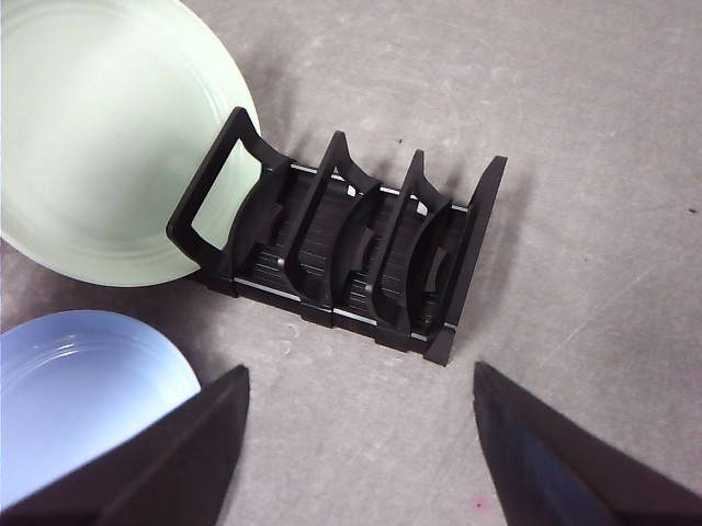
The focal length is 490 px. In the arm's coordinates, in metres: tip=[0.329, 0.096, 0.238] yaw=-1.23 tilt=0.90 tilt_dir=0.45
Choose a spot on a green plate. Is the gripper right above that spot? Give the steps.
Green plate: pixel (100, 143)
Going straight down, the gripper lands at: (404, 479)
Error right in the image ≈ -0.188 m
Error up in the image ≈ 0.195 m
Image right, in the arm's axes = (cos(yaw), sin(yaw)) = (cos(-1.23), sin(-1.23)) = (0.334, -0.942)
Image up, in the arm's axes = (-sin(yaw), cos(yaw)) = (0.942, 0.334)
Move = error right × image right + error up × image up = -0.188 × (0.334, -0.942) + 0.195 × (0.942, 0.334) = (0.121, 0.242) m
New position = tip + move = (0.329, 0.096) + (0.121, 0.242) = (0.450, 0.338) m
Length of the move = √(0.121² + 0.242²) = 0.271 m
Lined up (within 0.02 m)? 0.271 ≥ 0.02, so no
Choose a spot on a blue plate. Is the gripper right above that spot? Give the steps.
Blue plate: pixel (77, 395)
Going straight down, the gripper lands at: (404, 479)
Error right in the image ≈ -0.219 m
Error up in the image ≈ 0.052 m
Image right, in the arm's axes = (cos(yaw), sin(yaw)) = (cos(-1.23), sin(-1.23)) = (0.334, -0.942)
Image up, in the arm's axes = (-sin(yaw), cos(yaw)) = (0.942, 0.334)
Move = error right × image right + error up × image up = -0.219 × (0.334, -0.942) + 0.052 × (0.942, 0.334) = (-0.024, 0.224) m
New position = tip + move = (0.329, 0.096) + (-0.024, 0.224) = (0.305, 0.320) m
Length of the move = √((-0.024)² + 0.224²) = 0.225 m
Lined up (within 0.02 m)? 0.225 ≥ 0.02, so no
